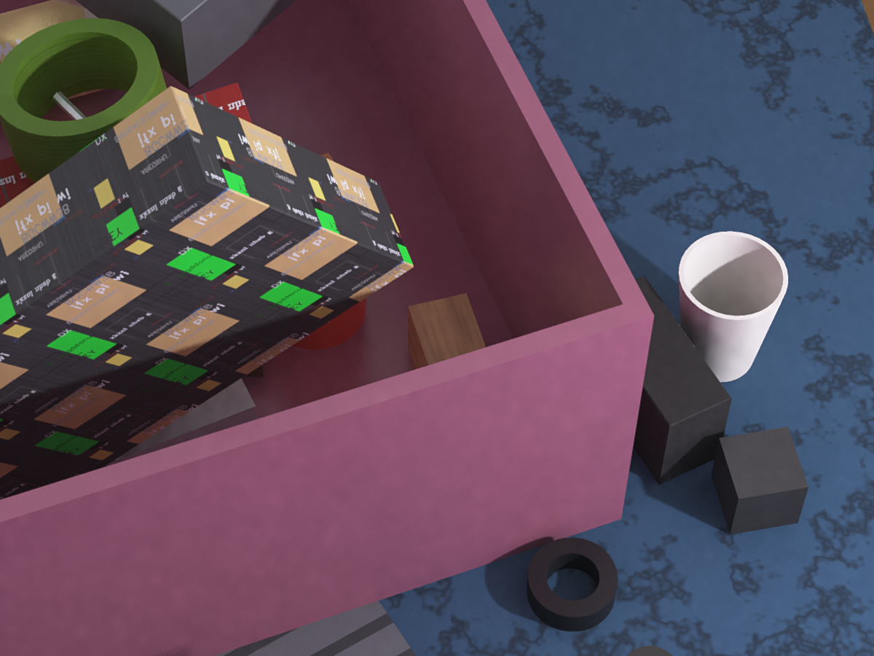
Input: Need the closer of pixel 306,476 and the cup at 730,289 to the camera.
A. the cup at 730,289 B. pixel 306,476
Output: B
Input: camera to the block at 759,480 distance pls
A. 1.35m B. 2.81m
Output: A
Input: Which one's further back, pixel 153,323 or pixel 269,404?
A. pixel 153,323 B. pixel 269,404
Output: B
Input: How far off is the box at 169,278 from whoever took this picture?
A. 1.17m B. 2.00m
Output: A
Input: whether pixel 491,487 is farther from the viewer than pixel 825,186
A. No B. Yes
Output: A
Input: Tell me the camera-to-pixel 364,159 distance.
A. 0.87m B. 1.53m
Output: B
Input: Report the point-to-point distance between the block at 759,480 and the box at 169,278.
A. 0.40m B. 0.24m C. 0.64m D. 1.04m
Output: A
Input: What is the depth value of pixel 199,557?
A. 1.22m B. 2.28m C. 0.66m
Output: A
